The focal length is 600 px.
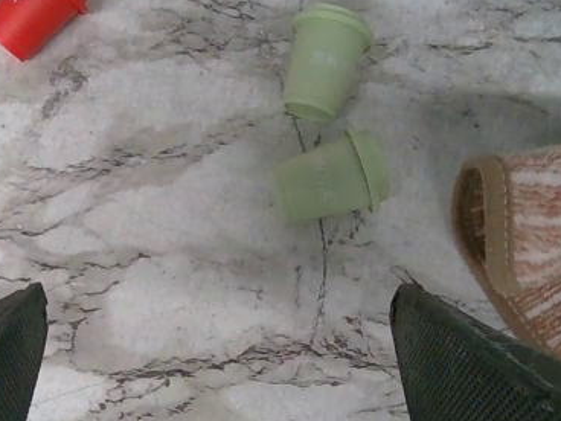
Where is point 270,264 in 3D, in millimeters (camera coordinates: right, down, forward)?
(-5, 23, 257)

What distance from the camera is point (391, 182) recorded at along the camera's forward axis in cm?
27.1

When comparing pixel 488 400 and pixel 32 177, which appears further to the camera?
pixel 32 177

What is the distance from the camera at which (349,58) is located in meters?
0.26

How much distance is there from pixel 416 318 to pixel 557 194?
9.9 cm

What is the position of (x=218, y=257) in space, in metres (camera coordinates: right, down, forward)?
(-0.027, 0.020, 0.256)

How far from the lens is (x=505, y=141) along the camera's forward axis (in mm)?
280

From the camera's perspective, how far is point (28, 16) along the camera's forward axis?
0.25 metres

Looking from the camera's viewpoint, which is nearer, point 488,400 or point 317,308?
point 488,400

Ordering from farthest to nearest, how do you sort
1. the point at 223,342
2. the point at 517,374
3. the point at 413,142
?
the point at 413,142
the point at 223,342
the point at 517,374

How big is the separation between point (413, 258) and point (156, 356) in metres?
0.12

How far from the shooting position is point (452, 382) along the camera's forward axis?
10.9cm

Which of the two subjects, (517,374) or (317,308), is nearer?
(517,374)

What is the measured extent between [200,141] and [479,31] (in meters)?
0.14

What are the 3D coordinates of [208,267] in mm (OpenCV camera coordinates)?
(-31, 25, 254)

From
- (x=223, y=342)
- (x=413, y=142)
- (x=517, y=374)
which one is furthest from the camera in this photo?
(x=413, y=142)

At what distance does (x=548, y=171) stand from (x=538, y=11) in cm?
13.1

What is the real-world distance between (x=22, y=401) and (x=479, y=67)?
0.25 meters

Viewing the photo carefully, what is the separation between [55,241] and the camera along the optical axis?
25.2 cm

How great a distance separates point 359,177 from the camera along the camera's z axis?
237 mm

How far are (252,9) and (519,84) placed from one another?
129 mm

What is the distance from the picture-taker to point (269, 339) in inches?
9.76

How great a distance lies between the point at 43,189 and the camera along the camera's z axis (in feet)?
0.85
